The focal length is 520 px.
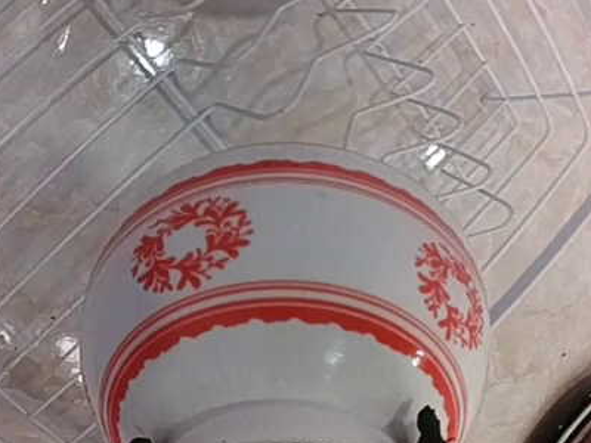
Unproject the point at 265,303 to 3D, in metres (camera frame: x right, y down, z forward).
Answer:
(-0.005, 0.015, 0.094)

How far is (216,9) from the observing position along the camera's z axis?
278 mm

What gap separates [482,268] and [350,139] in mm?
149

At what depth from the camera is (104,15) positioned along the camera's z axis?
25.8cm

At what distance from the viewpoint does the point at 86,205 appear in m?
0.275

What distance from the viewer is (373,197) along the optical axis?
0.113 m

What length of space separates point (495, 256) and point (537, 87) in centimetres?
13.4

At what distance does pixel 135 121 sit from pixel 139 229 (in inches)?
7.16

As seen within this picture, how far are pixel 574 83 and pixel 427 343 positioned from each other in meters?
0.375

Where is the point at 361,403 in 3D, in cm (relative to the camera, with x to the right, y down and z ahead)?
(1.2, 3.3, 9.0)

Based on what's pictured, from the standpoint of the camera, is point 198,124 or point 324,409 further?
point 198,124

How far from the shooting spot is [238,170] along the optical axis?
0.369 ft

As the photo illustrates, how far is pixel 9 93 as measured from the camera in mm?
249

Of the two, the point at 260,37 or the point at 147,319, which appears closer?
the point at 147,319

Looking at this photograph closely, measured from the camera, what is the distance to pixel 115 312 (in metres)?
0.106

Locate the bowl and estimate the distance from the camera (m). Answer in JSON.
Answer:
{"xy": [291, 291], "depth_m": 0.095}

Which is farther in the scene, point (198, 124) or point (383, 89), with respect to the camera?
point (383, 89)

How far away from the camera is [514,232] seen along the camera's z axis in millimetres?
384
